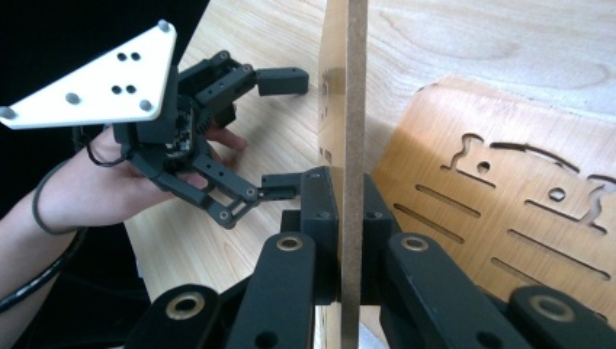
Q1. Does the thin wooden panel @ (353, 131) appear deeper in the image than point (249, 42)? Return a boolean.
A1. False

